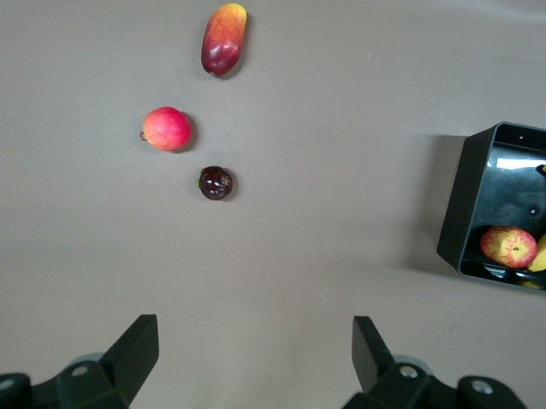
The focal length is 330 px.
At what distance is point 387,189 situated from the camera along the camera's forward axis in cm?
60.3

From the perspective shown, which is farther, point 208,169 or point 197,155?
point 197,155

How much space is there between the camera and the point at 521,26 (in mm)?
562

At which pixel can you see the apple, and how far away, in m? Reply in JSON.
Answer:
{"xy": [509, 245], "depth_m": 0.536}

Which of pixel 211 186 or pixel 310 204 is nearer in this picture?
pixel 211 186

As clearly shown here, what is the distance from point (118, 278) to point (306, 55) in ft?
1.818

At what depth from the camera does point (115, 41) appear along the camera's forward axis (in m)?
0.603

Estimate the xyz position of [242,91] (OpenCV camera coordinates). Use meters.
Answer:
(-0.060, -0.212, 0.599)

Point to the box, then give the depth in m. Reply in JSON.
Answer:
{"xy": [465, 205], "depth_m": 0.532}

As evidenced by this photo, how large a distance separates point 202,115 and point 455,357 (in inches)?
26.09

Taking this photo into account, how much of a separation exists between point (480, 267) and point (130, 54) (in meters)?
0.752

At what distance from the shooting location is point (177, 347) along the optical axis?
0.659 m

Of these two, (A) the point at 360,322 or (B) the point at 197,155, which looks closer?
(A) the point at 360,322

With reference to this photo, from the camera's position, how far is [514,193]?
591 mm

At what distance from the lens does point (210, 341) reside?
0.653 metres

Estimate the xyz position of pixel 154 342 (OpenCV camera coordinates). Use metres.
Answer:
(-0.055, 0.061, 0.148)

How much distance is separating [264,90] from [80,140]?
14.29 inches

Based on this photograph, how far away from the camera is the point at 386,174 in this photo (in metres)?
0.600

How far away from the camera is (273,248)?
0.626 m
